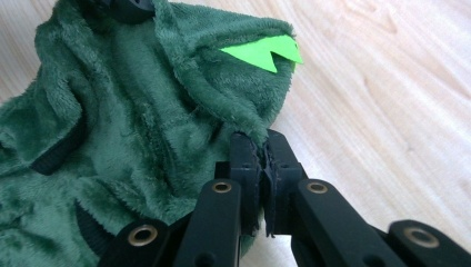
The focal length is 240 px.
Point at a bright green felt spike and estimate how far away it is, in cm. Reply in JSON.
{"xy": [253, 52], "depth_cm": 9.2}
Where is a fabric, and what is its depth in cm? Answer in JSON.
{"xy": [124, 117], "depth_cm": 10.6}
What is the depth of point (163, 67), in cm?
11.1
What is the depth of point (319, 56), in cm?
18.5
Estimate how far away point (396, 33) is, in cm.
19.0
